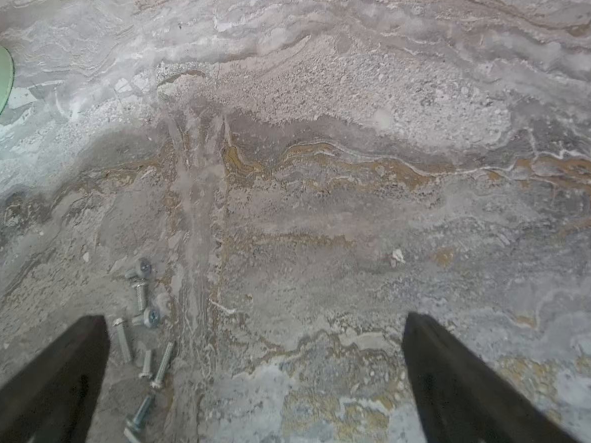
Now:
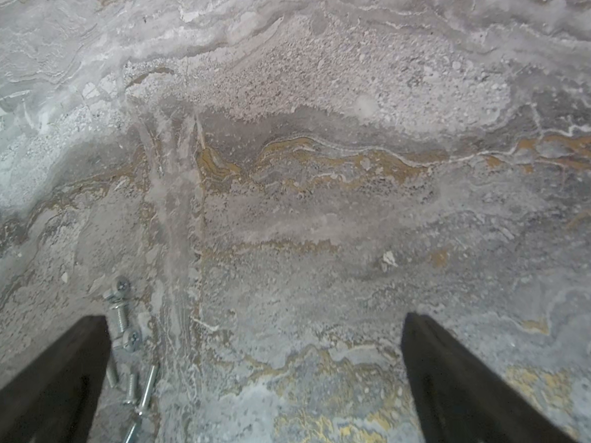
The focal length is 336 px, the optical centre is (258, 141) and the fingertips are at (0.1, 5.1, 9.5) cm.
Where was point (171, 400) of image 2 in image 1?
[186, 377]
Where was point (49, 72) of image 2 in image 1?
[83, 65]
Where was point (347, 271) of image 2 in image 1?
[359, 265]
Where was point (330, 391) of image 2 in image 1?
[338, 373]
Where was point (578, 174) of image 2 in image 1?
[567, 192]
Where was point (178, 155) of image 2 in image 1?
[205, 150]
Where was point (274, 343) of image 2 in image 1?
[288, 327]
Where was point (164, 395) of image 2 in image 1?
[179, 372]
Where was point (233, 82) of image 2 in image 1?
[261, 89]
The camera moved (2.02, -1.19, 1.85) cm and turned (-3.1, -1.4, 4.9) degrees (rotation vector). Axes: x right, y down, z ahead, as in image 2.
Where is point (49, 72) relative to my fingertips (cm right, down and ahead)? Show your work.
In image 1: (83, 65)
Lens distortion: small
With the camera's turn undone = (83, 65) rotated by (3.1, 1.4, -4.9) degrees = (85, 62)
Parallax in x = 85 - 49 = 36 px
Pixels from centre = 85 - 258 = -173 px
Depth = (focal length · move right - pixels from centre · move ahead) / parallax = (336 · 2.02 - (-173) · 1.85) / 36 = (678.72 - (-320.05)) / 36 = 998.77 / 36 = 27.7 cm
Right of the camera ≈ -17.2 cm
Down from the camera ≈ -5.3 cm
From the fingertips = (right, down, depth) - fingertips = (-17.2, -5.3, 27.7) - (0.1, 5.1, 9.5) = (-17.3, -10.4, 18.2) cm
Between the fingers? no
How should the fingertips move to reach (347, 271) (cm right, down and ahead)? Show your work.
In image 1: (359, 265)
Lens distortion: small
With the camera's turn undone = (359, 265) rotated by (3.1, 1.4, -4.9) degrees = (376, 236)
Parallax in y = 236 - 271 = -35 px
Pixels from centre = 236 - 141 = 95 px
Depth = (focal length · move down - pixels from centre · move ahead) / parallax = (336 · (-1.19) - 95 · 1.85) / (-35) = (-399.84 - 175.75) / (-35) = -575.59 / (-35) = 16.4 cm
Right of the camera ≈ 4.4 cm
Down from the camera ≈ 6.0 cm
From the fingertips = (right, down, depth) - fingertips = (4.4, 6.0, 16.4) - (0.1, 5.1, 9.5) = (4.3, 0.9, 6.9) cm
Between the fingers? no
